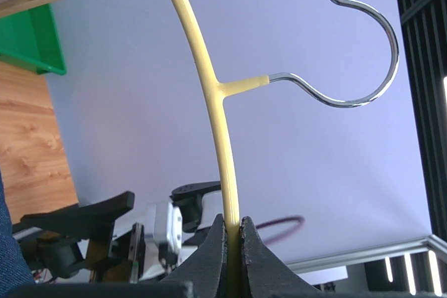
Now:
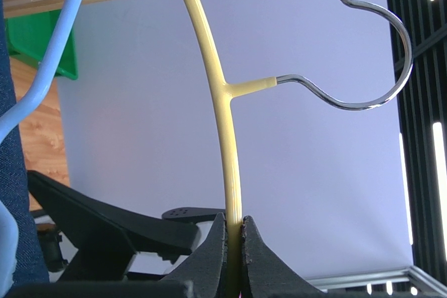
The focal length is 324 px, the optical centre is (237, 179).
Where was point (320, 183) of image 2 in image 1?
[330, 158]
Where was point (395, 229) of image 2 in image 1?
[411, 199]
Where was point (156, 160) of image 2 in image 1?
[158, 151]
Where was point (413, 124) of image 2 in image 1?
[422, 78]
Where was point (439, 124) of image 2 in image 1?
out of view
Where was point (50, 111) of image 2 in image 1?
[42, 111]
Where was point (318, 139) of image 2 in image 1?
[324, 112]
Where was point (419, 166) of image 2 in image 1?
[430, 123]
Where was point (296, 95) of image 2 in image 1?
[297, 68]
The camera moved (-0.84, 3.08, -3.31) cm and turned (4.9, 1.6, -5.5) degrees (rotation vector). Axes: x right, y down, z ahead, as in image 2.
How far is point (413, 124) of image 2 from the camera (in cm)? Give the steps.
Same point in image 1: (422, 78)
Lens distortion: small
Corrected for the turn = (422, 78) rotated by (-4.9, -1.6, 5.5) degrees = (414, 126)
Parallax in y = 126 - 124 = 2 px, too small to triangulate
Depth by eye ~ 299.6 cm
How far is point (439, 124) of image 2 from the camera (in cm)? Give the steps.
Same point in image 1: out of view, so can't triangulate
Depth by eye ~ 255.2 cm
